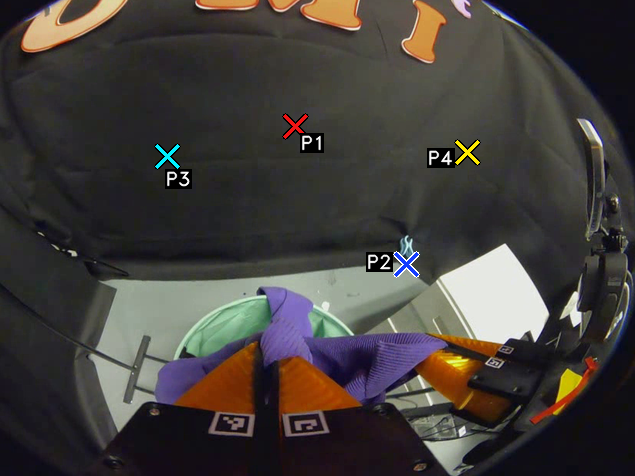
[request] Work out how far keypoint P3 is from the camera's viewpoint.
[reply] About 17.0 inches.
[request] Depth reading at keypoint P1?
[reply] About 19.2 inches.
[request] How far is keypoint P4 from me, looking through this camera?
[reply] About 27.6 inches.
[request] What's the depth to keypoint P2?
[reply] About 46.5 inches.
